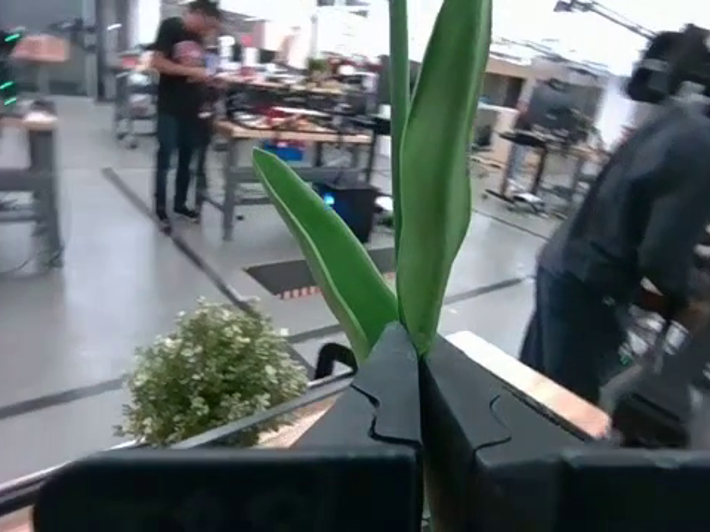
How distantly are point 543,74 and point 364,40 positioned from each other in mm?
2016

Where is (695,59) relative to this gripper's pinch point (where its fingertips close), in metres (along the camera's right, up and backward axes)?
(0.269, 0.192, -0.276)

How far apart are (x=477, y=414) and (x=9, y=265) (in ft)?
10.578

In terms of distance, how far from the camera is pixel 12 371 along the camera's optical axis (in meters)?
1.922

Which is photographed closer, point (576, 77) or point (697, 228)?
point (697, 228)

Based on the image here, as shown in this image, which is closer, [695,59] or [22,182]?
[695,59]

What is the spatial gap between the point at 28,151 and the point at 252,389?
2.801 meters

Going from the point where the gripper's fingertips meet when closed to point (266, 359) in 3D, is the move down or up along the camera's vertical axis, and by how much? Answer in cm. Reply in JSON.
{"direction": "down", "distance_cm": 7.5}

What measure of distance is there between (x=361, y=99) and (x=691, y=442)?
382.1 centimetres

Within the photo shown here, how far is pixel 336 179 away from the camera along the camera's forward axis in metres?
3.630

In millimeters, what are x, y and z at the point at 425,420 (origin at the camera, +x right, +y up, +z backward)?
(12, -27, -83)

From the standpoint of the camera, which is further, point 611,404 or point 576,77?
point 576,77

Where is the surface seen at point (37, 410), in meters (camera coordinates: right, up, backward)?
(-1.139, -0.519, -1.749)

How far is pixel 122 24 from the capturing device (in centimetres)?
519.1

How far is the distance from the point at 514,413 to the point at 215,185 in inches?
156.07

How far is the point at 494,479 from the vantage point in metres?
0.055

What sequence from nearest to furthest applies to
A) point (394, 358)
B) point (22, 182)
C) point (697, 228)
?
point (394, 358) < point (697, 228) < point (22, 182)

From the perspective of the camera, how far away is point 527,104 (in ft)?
17.694

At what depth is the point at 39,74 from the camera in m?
5.385

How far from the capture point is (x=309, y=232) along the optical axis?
4.71 inches

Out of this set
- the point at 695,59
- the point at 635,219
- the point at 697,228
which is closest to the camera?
the point at 695,59

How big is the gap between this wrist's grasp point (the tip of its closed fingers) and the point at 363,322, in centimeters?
1.5

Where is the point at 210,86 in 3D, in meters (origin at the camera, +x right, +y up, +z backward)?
(-1.006, 1.256, -3.391)

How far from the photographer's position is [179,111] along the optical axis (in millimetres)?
3359

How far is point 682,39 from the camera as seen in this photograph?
1.252 feet

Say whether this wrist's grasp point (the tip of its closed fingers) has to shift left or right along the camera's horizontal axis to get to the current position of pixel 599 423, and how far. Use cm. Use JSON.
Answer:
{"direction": "right", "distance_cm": 38.4}

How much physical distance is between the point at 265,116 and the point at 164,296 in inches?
65.05
